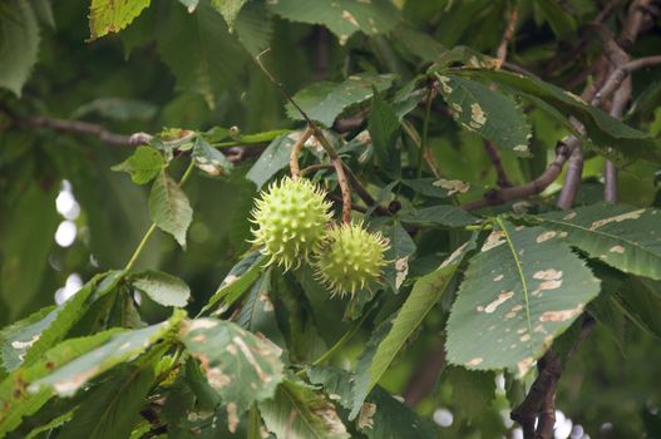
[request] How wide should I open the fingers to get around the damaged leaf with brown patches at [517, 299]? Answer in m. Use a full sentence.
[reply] The span of the damaged leaf with brown patches at [517, 299] from edge to edge is 0.09 m.
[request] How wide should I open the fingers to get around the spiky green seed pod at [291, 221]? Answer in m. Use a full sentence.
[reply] The span of the spiky green seed pod at [291, 221] from edge to edge is 0.05 m.
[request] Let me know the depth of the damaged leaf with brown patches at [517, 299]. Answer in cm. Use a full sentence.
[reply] In camera coordinates, the damaged leaf with brown patches at [517, 299] has a depth of 90 cm.
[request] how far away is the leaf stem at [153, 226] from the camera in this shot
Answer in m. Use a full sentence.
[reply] From where the picture was taken, the leaf stem at [153, 226] is about 1.08 m away.
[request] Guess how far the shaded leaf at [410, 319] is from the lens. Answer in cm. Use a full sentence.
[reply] The shaded leaf at [410, 319] sits 92 cm from the camera.
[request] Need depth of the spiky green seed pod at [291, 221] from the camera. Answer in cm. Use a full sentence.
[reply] Along the camera's viewing axis, the spiky green seed pod at [291, 221] is 97 cm out.
